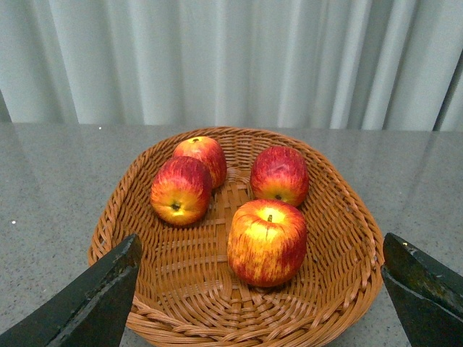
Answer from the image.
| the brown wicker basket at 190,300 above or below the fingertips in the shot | Below |
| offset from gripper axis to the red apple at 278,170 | Right: 1.7 inches, then down: 3.2 inches |
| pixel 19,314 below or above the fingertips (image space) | Below |
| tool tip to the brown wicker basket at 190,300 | 6.6 inches |
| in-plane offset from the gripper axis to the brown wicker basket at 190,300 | Left: 1.7 inches, then down: 5.5 inches |
